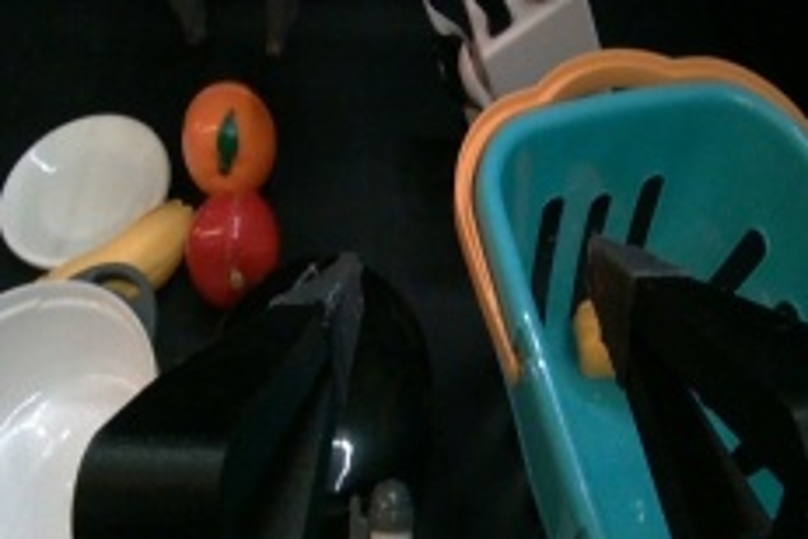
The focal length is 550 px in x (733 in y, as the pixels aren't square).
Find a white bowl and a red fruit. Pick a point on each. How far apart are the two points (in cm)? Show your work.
White bowl: pixel (85, 180), depth ≈ 36.8 cm
Red fruit: pixel (236, 239), depth ≈ 32.0 cm
Gap across the image ≈ 12.4 cm
Depth gap = 36.8 - 32.0 = 4.8 cm
Straight-line distance = √(gap across the image² + depth gap²) = √(12.4² + 4.8²) = 13.3 cm
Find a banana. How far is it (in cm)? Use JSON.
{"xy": [155, 246], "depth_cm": 33.0}
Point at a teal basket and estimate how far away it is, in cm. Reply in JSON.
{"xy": [715, 180], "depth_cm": 30.6}
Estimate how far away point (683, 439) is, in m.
0.112
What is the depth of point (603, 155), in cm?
29.0
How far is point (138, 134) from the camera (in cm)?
38.5
